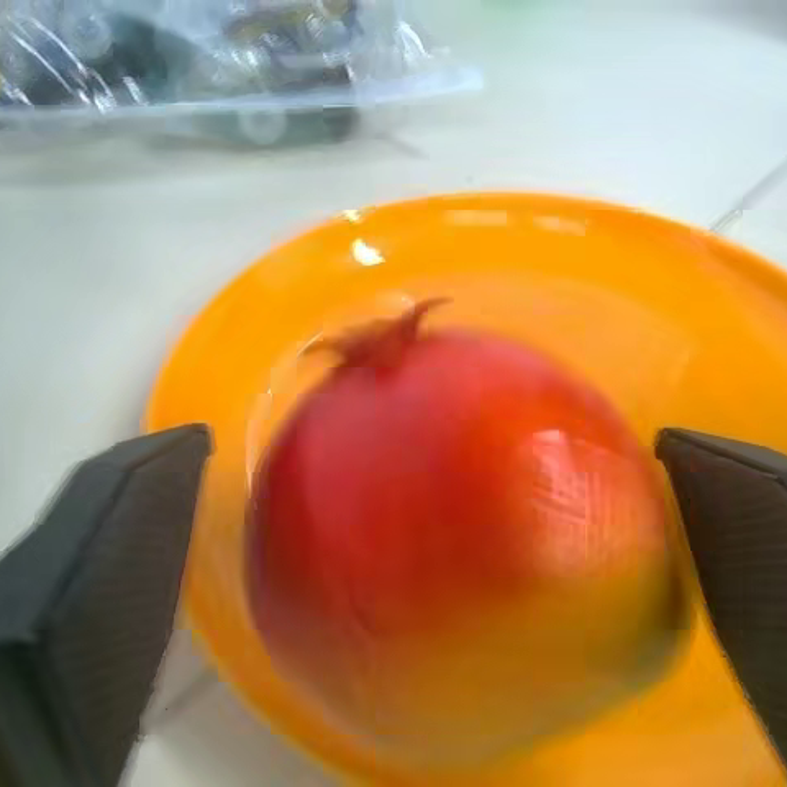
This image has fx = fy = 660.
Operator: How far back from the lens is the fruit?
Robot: 0.078 m from the camera.
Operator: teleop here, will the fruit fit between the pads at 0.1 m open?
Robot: Yes.
